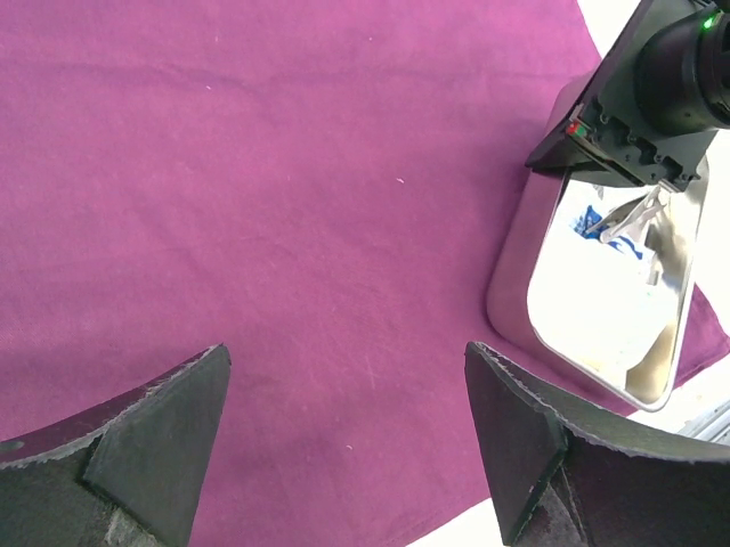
| pixel 376,474 distance from viewpoint (metres) | 0.248 |
| pixel 70,513 distance from viewpoint (metres) | 0.067 |
| pixel 546,280 distance from viewpoint (metres) | 0.296 |
| pixel 211,325 distance from viewpoint (metres) | 0.230 |
| pixel 598,89 distance from viewpoint (metres) | 0.228 |
| pixel 105,483 distance from viewpoint (metres) | 0.076 |
